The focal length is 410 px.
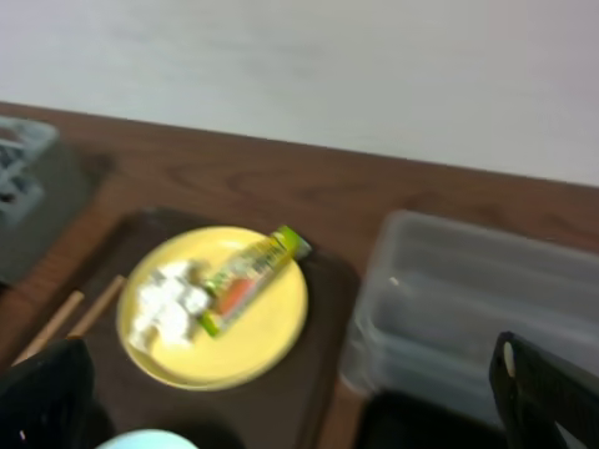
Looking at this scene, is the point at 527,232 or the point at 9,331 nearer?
the point at 9,331

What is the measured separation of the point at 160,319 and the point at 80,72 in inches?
18.25

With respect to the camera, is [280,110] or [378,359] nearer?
[378,359]

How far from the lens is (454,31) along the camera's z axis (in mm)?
437

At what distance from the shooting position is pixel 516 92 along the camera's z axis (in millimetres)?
466

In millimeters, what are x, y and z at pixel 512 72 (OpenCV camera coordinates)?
(234, -167, 451)

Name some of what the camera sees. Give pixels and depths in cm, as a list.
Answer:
- yellow plate [255, 343]: 38.4 cm

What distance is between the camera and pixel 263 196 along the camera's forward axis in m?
0.529

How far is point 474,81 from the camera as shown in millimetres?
471

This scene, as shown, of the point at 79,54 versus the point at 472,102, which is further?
the point at 79,54

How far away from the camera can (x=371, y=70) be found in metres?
0.494

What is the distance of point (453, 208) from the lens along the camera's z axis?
1.661ft

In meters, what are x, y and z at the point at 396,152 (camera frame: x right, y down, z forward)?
(0.134, -0.100, 0.570)

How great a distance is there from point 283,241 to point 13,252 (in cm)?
30.1

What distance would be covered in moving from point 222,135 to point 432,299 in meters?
0.394

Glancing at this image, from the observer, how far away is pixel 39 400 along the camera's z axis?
0.245ft

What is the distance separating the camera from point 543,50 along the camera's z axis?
16.78 inches

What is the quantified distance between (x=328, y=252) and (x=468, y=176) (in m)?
0.229
